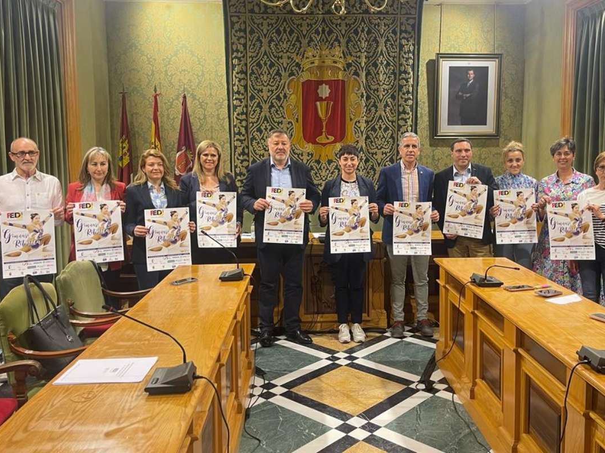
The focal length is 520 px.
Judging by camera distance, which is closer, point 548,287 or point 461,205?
point 548,287

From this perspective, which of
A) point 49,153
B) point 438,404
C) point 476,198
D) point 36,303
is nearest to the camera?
point 36,303

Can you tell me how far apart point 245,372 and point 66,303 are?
1088mm

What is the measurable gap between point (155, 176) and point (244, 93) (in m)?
1.96

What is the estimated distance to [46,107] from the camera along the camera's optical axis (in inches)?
183

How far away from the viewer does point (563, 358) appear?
5.65ft

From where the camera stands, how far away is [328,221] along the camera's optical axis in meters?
4.15

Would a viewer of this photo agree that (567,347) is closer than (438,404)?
Yes

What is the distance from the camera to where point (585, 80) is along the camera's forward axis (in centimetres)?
484

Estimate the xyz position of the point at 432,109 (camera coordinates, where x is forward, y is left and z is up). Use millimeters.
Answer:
(5727, -1452, 1309)

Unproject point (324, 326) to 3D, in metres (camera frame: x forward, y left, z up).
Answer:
(4.68, -0.20, -0.90)

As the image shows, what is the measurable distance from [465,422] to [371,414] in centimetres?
53

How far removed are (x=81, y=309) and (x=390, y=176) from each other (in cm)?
245

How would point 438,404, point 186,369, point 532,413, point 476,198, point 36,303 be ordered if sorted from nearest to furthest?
point 186,369
point 532,413
point 36,303
point 438,404
point 476,198

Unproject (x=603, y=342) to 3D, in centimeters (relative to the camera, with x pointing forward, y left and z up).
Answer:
(185, -110, -42)

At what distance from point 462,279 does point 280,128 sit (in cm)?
304

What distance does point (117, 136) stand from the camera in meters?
5.73

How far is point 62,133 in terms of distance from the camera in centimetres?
495

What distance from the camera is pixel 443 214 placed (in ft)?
13.8

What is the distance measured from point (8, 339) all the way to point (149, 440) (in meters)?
1.43

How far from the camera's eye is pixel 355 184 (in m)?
4.15

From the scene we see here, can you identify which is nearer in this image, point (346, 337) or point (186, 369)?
point (186, 369)

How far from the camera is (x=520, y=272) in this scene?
307 centimetres
